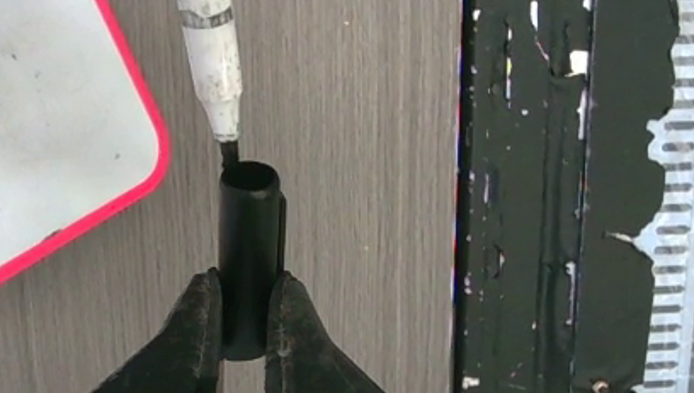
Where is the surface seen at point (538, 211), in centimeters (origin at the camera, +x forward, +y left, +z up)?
(40.1, -9.8, -0.8)

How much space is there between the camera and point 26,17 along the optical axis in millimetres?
291

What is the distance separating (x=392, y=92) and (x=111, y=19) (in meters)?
0.142

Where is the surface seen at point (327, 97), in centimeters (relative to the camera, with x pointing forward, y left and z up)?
(37.3, 1.1, 5.0)

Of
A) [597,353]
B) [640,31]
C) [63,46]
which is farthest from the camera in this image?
[597,353]

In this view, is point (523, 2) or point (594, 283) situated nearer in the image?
point (523, 2)

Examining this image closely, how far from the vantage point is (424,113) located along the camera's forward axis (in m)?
0.383

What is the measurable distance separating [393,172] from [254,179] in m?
0.263

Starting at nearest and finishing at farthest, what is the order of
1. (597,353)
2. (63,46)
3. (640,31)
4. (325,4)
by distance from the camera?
(63,46), (325,4), (640,31), (597,353)

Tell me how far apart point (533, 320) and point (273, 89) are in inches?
7.39

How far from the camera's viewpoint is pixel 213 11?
10.9 cm

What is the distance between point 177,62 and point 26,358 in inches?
6.94

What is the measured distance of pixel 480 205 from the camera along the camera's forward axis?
39.6cm

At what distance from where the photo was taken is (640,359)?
42.3 cm

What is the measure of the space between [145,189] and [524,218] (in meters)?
0.199

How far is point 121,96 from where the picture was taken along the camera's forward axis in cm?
32.4

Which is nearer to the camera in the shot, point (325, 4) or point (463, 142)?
point (325, 4)

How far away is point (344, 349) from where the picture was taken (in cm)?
40.0

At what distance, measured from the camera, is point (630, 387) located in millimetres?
425

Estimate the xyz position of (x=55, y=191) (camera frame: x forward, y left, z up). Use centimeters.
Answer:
(28.8, 11.9, 0.2)

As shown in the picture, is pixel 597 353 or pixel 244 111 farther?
pixel 597 353

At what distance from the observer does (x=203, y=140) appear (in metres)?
0.367

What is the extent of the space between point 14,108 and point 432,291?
9.12 inches
